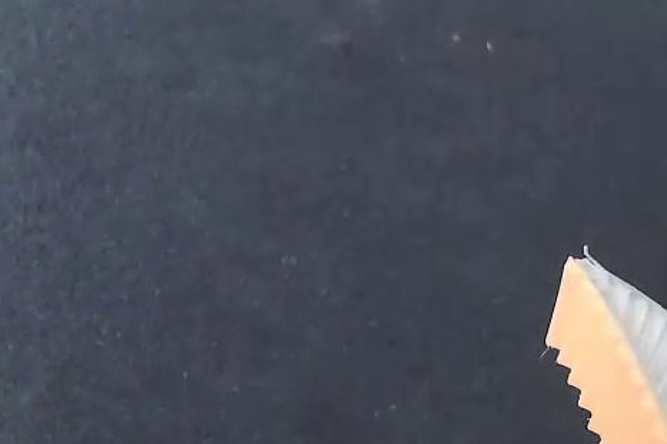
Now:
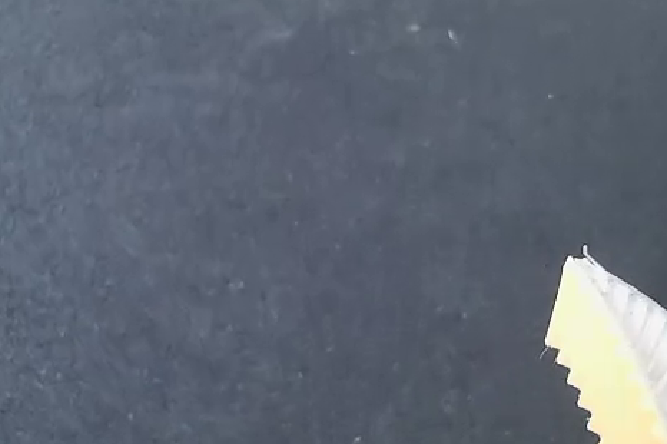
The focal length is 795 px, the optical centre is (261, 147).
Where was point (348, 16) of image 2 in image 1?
[397, 23]
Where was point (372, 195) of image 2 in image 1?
[415, 185]
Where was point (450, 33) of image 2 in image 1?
[488, 45]
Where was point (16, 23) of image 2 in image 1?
[87, 8]
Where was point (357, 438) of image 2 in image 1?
[392, 406]
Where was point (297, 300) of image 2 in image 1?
[344, 276]
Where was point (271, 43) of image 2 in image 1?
[327, 43]
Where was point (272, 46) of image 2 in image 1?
[328, 46]
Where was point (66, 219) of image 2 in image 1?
[133, 192]
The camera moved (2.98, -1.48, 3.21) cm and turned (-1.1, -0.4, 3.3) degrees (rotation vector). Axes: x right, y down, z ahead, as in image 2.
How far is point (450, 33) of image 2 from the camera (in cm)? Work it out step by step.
Same point in image 1: (488, 45)
Lens distortion: too large to triangulate
Depth ≈ 39.4 cm
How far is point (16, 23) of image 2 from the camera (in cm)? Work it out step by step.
Same point in image 1: (87, 8)
Lens distortion: too large to triangulate
Depth ≈ 38.9 cm
